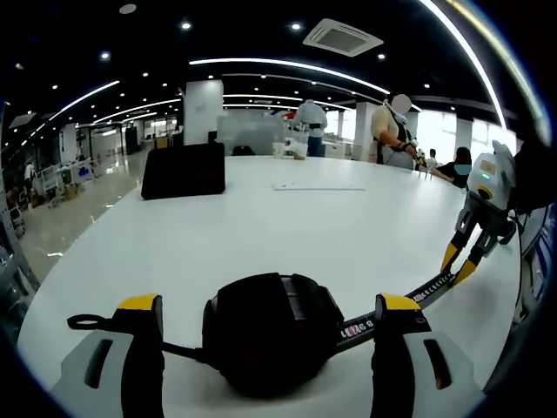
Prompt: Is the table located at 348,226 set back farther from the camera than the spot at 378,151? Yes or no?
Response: No

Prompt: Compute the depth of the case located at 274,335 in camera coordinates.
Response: 0.064 m

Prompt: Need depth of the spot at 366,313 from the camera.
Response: 0.141 m

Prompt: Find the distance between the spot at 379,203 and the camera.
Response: 0.447 m

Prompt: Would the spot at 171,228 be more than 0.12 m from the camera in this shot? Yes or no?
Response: Yes

